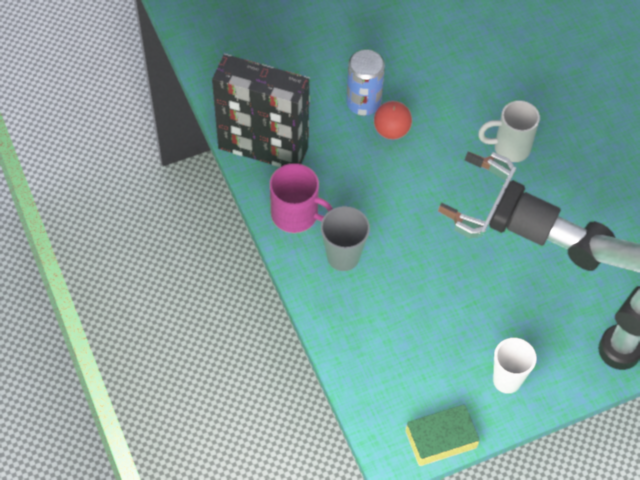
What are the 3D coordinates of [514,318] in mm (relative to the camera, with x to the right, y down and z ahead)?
(335, 135, 2268)

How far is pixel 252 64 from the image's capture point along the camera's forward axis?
2.26 meters

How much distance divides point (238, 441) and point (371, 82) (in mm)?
884

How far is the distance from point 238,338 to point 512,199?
0.98m

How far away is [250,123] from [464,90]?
44.5 centimetres

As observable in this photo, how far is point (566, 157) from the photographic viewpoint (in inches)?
95.89

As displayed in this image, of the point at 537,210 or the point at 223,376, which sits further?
the point at 223,376

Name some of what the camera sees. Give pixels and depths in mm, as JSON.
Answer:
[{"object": "cup", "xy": [344, 234], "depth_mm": 2313}]

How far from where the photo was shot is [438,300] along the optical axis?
2.28 m

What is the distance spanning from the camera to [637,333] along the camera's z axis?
6.895 feet

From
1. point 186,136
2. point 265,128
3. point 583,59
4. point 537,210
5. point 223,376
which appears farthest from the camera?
point 186,136

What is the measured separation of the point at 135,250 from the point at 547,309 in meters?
1.13

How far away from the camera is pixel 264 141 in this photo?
7.735 ft

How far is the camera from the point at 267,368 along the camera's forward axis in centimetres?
291.1

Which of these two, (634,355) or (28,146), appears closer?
(634,355)

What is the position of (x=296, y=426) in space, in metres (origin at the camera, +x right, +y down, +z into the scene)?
(-0.051, 0.403, 2.844)

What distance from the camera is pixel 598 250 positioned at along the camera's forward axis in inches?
82.71

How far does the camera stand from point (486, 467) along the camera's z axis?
2.81 m
